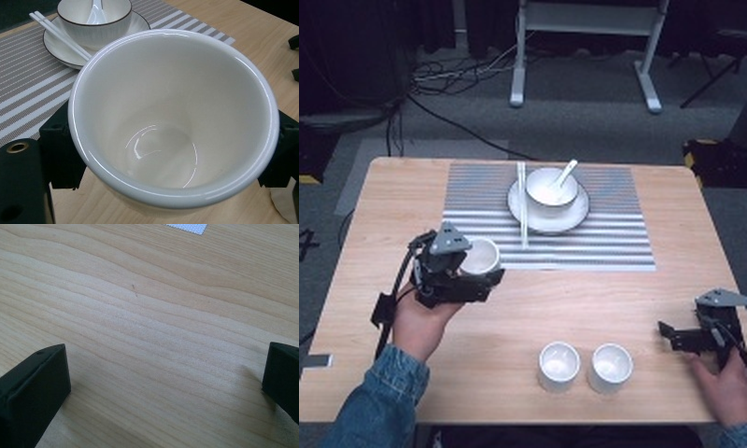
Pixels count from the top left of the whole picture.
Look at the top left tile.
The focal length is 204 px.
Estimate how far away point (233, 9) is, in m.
0.48
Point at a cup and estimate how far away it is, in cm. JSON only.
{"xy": [172, 116], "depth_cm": 12.9}
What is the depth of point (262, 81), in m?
0.08
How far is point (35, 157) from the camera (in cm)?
6.6
